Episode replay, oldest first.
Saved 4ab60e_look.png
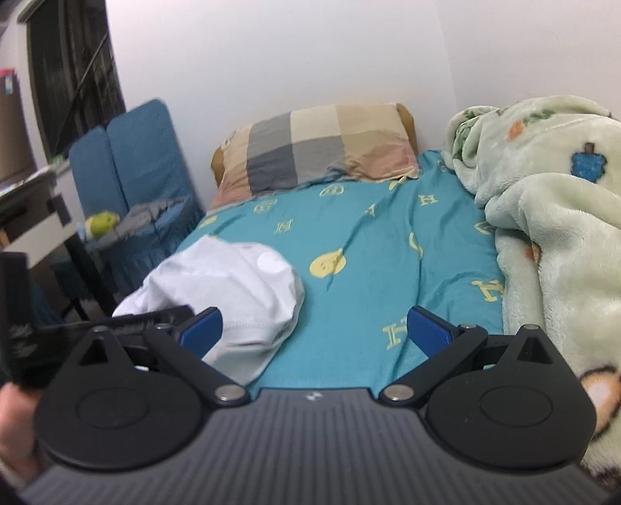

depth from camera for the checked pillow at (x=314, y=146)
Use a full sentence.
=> In this image, the depth of the checked pillow at (x=314, y=146) is roughly 953 millimetres.
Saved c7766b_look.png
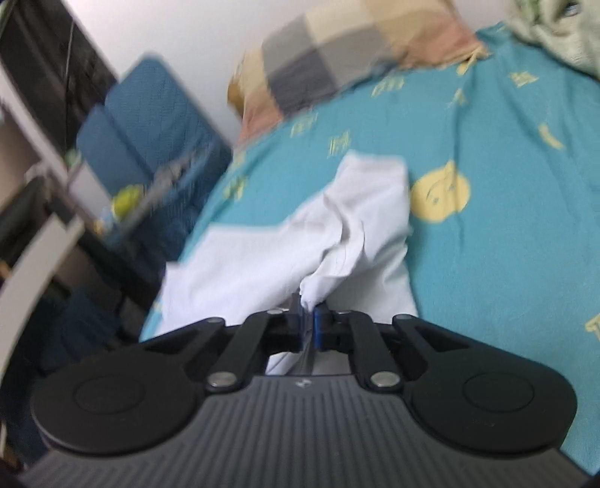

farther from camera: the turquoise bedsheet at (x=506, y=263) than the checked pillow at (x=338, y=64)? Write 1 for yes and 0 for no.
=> 0
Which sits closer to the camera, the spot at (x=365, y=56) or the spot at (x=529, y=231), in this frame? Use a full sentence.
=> Of the spot at (x=529, y=231) and the spot at (x=365, y=56), the one nearer the lens is the spot at (x=529, y=231).
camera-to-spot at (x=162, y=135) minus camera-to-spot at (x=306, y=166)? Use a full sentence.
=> Relative to the camera, the spot at (x=162, y=135) is deeper than the spot at (x=306, y=166) by 633 millimetres.
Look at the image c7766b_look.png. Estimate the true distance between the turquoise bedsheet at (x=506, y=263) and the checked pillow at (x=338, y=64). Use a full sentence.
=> From the turquoise bedsheet at (x=506, y=263) to the checked pillow at (x=338, y=64) it is 644 millimetres.
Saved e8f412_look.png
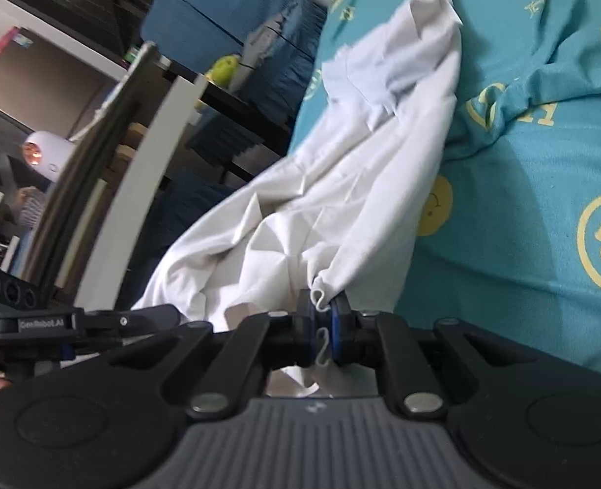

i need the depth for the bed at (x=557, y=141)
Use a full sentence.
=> The photo places the bed at (x=557, y=141) at a depth of 252 millimetres.
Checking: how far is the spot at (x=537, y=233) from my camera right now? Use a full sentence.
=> The depth of the spot at (x=537, y=233) is 251 millimetres.
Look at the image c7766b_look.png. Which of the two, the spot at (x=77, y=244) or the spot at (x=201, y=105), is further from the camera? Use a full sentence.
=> Of the spot at (x=77, y=244) and the spot at (x=201, y=105), the more distant from the viewpoint is the spot at (x=201, y=105).
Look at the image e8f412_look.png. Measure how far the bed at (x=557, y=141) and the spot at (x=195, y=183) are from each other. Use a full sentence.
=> Taking depth into account, the bed at (x=557, y=141) and the spot at (x=195, y=183) are 1377 millimetres apart.
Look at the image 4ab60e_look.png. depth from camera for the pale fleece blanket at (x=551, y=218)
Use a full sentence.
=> The estimated depth of the pale fleece blanket at (x=551, y=218) from the camera is 188 millimetres.
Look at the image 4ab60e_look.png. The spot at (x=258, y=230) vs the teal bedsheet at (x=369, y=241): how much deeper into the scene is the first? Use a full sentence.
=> The spot at (x=258, y=230) is farther from the camera than the teal bedsheet at (x=369, y=241) by 150 millimetres.
